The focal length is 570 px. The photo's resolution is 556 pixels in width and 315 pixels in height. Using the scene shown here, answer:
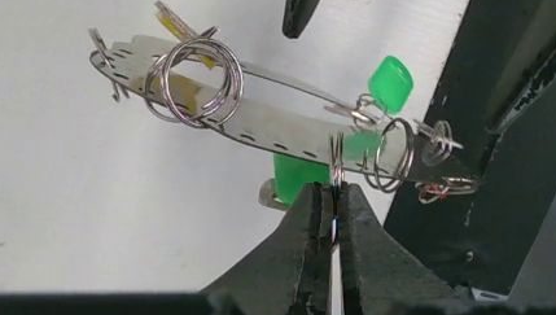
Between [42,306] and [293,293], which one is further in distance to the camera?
[293,293]

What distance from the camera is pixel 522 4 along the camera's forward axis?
0.39m

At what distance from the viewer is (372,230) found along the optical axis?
0.348 feet

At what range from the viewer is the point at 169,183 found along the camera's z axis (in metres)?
0.43

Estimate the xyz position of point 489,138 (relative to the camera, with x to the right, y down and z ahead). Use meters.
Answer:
(0.164, -0.015, 0.422)

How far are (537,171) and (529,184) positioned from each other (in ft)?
0.04

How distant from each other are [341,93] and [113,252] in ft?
0.69

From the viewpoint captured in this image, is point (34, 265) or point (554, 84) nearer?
point (554, 84)

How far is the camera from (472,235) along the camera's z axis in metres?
0.45

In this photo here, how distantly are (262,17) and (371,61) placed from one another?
8.4 cm

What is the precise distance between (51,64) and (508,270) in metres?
0.39

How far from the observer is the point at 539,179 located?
0.43 m

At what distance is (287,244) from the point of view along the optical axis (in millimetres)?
100

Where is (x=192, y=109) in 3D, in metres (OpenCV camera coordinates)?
(-0.021, -0.012, 0.146)

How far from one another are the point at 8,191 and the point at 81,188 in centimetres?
5.1

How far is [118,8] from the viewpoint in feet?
1.29

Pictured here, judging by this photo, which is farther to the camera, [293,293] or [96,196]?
[96,196]

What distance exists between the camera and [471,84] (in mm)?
409

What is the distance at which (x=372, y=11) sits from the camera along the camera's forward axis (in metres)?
0.39

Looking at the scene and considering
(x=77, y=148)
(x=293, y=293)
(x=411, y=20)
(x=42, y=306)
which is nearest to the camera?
(x=42, y=306)

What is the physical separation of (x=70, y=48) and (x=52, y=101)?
0.04 meters

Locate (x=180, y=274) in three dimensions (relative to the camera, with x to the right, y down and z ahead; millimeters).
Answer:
(-74, 90, 455)

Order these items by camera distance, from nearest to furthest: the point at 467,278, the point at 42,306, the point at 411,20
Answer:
1. the point at 42,306
2. the point at 411,20
3. the point at 467,278
